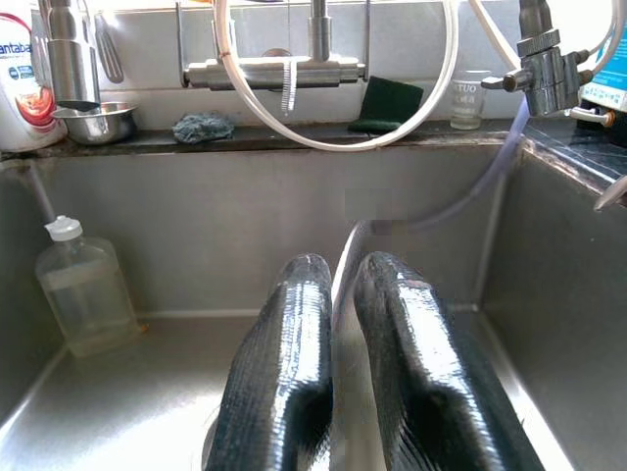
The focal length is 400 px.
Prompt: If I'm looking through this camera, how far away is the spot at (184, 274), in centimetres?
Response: 50.0 cm.

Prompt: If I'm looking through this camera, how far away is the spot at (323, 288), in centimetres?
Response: 7.7 cm.

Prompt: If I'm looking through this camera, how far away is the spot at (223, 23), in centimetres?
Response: 36.6 cm.

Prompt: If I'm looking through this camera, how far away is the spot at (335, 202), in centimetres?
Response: 44.8 cm.

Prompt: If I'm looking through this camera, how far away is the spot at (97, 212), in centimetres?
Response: 45.9 cm.

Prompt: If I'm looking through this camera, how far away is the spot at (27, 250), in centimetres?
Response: 41.4 cm.

